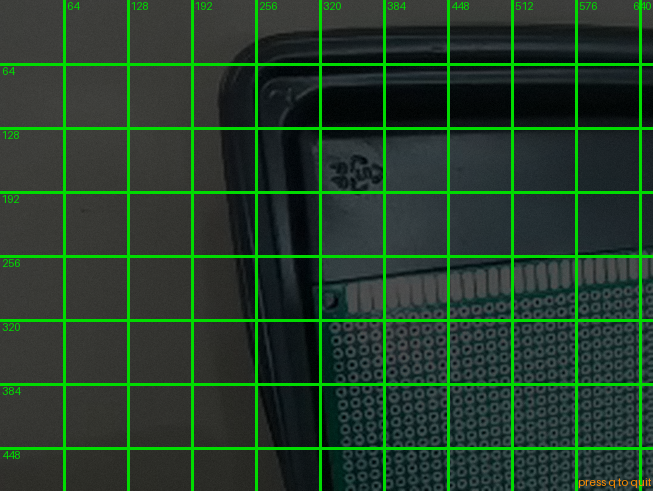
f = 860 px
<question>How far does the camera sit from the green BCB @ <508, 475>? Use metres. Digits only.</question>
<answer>0.161</answer>
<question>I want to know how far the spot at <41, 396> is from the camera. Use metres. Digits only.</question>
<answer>0.158</answer>
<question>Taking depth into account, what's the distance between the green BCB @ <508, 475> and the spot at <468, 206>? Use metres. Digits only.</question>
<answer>0.053</answer>
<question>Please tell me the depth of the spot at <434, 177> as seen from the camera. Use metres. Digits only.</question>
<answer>0.155</answer>
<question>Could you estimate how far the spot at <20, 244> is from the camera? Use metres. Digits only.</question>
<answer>0.154</answer>
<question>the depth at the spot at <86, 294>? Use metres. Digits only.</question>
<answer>0.156</answer>
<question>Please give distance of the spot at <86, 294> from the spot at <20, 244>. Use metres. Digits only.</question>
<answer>0.016</answer>
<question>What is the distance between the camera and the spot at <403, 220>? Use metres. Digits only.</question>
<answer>0.155</answer>
